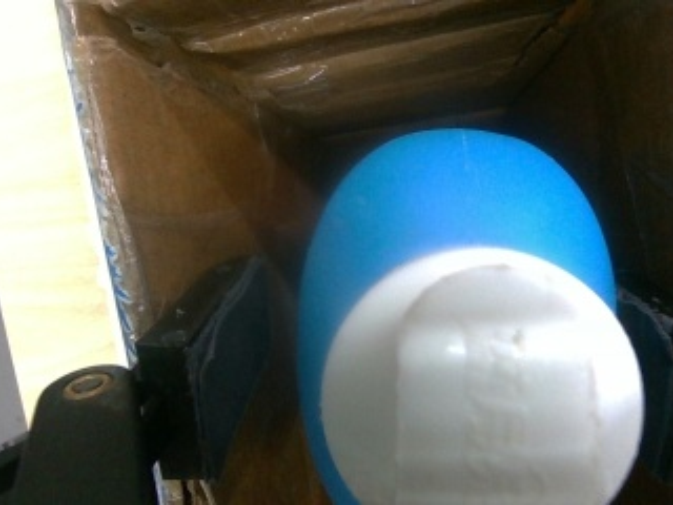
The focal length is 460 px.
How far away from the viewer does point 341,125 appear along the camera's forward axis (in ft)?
0.624

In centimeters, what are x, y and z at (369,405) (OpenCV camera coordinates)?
(0.4, 2.0, 5.9)

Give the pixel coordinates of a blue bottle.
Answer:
(451, 221)

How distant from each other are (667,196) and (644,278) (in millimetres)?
17

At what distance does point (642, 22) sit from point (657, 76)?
12mm

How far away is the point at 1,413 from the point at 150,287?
4.254 feet

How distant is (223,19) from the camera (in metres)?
0.096

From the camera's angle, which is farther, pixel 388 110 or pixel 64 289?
pixel 64 289

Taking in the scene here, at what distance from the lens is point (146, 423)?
64 millimetres

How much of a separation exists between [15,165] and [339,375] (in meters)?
0.307

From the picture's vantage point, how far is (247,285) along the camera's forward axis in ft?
0.291

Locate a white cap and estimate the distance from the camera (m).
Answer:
(482, 379), 0.054 m

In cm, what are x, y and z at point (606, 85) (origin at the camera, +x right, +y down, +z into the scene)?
(6.1, -3.8, 9.9)

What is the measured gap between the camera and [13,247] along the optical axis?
295 mm

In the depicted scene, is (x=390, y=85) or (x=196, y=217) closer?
(x=196, y=217)

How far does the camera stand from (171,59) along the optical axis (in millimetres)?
100

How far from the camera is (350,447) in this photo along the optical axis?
60 mm

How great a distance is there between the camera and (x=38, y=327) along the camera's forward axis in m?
0.297

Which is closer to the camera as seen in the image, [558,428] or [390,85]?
[558,428]
